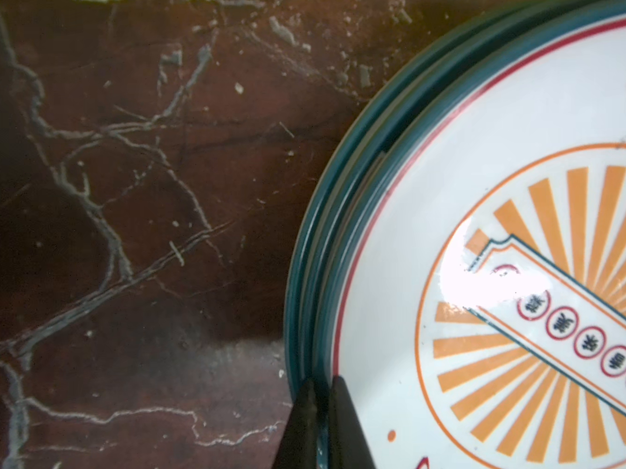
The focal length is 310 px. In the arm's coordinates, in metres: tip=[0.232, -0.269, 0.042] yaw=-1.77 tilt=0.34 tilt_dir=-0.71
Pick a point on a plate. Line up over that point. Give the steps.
Plate: pixel (538, 325)
Spot straight below the gripper: (304, 333)
Error right in the image ≈ 0.085 m
Error up in the image ≈ 0.007 m
Image right, in the arm's axes = (cos(yaw), sin(yaw)) = (cos(-1.77), sin(-1.77)) = (-0.198, -0.980)
Image up, in the arm's axes = (-sin(yaw), cos(yaw)) = (0.980, -0.198)
Move = error right × image right + error up × image up = 0.085 × (-0.198, -0.980) + 0.007 × (0.980, -0.198) = (-0.010, -0.085) m
Goal = tip + move = (0.232, -0.269) + (-0.010, -0.085) = (0.222, -0.354) m
Length of the move = √((-0.010)² + (-0.085)²) = 0.086 m
Lined up before moving (within 0.02 m)? 0.086 ≥ 0.02, so no
